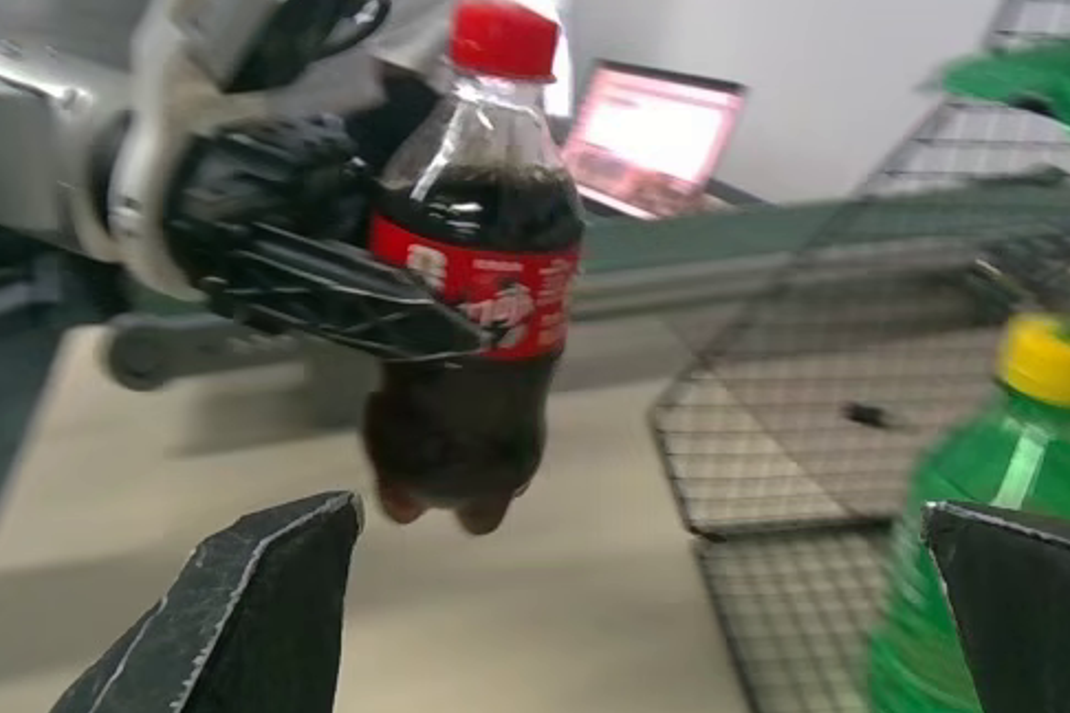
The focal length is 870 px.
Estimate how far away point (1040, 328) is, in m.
0.242
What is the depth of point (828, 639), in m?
0.355
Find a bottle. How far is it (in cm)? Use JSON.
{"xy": [476, 201], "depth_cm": 23.9}
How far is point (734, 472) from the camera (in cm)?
44.6
